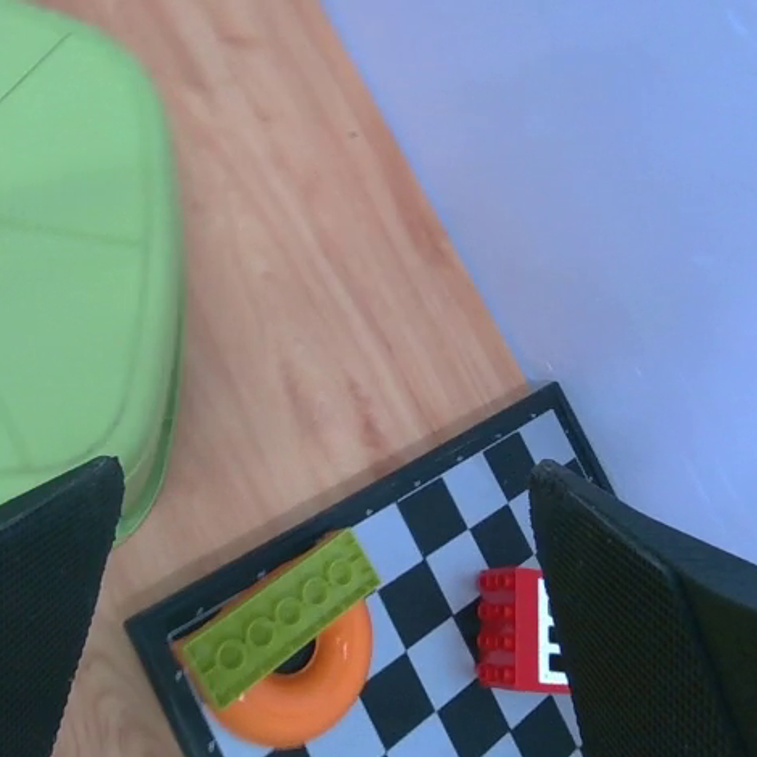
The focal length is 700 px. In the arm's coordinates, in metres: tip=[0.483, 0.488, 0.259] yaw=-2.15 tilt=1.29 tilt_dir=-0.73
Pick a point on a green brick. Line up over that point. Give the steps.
Green brick: at (245, 643)
Going straight down, the gripper lands at: (163, 559)
Gap right in the picture ≈ 0.046 m
Gap up in the picture ≈ -0.031 m
Picture right, in the arm's axes = (cos(yaw), sin(yaw)) = (cos(-2.15), sin(-2.15)) = (-0.547, -0.837)
Picture up, in the arm's axes = (-sin(yaw), cos(yaw)) = (0.837, -0.547)
Move = gap right × picture right + gap up × picture up = 0.046 × (-0.547, -0.837) + (-0.031) × (0.837, -0.547) = (-0.051, -0.022) m
Goal = tip + move = (0.483, 0.488) + (-0.051, -0.022) = (0.432, 0.466) m
Length of the move = √((-0.051)² + (-0.022)²) = 0.056 m
Lined up before moving (within 0.02 m)? 0.056 ≥ 0.02, so no
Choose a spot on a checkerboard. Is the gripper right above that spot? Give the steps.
Checkerboard: at (435, 519)
Going straight down, the gripper lands at: (163, 559)
Gap right in the picture ≈ 0.166 m
Gap up in the picture ≈ 0.039 m
Picture right, in the arm's axes = (cos(yaw), sin(yaw)) = (cos(-2.15), sin(-2.15)) = (-0.547, -0.837)
Picture up, in the arm's axes = (-sin(yaw), cos(yaw)) = (0.837, -0.547)
Move = gap right × picture right + gap up × picture up = 0.166 × (-0.547, -0.837) + 0.039 × (0.837, -0.547) = (-0.058, -0.160) m
Goal = tip + move = (0.483, 0.488) + (-0.058, -0.160) = (0.425, 0.328) m
Length of the move = √((-0.058)² + (-0.160)²) = 0.170 m
Lined up (within 0.02 m)? 0.170 ≥ 0.02, so no
